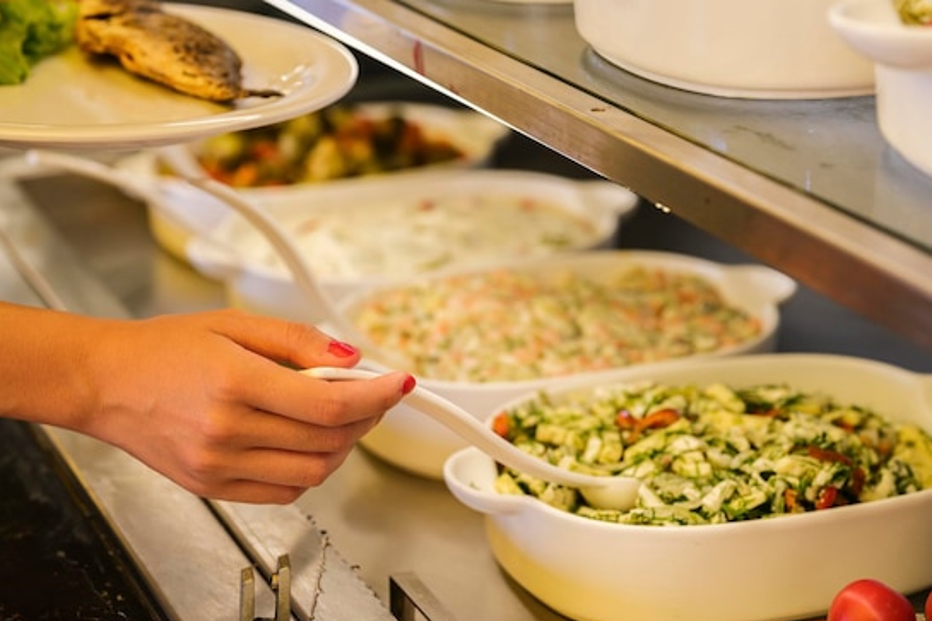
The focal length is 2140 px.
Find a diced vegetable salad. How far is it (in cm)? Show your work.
Pixel: (549, 324)
Opposite edges: (361, 327), (755, 317)
Size in pixels = √((755 - 361)² + (327 - 317)²) = 394 px
Actual size ≈ 26.1 cm
Distance from the camera = focal length × actual size / size in pixels = 2140 × 26.1 / 394 = 141.8 cm
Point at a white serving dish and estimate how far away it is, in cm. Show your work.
Pixel: (392, 194)
Opposite edges: (194, 266), (631, 194)
Size in pixels = √((631 - 194)² + (266 - 194)²) = 443 px
Actual size ≈ 34.2 cm
Distance from the camera = focal length × actual size / size in pixels = 2140 × 34.2 / 443 = 165.2 cm
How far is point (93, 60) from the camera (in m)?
1.259
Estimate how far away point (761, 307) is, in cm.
142.5
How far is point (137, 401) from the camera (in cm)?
104.0
